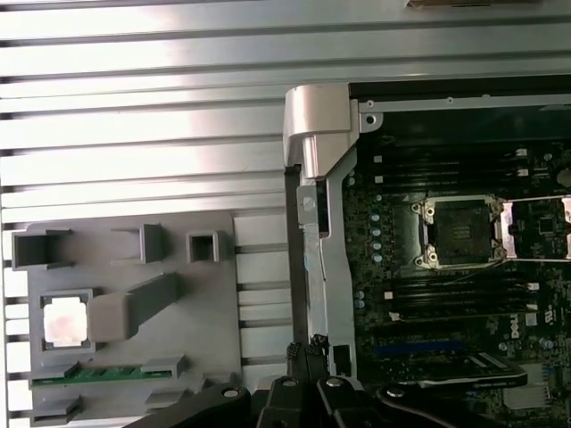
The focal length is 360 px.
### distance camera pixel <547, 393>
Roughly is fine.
It's 14in away.

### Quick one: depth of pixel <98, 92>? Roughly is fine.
Close to 15in.

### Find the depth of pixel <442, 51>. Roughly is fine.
Around 15in.

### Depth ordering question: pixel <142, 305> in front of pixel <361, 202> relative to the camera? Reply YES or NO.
YES.

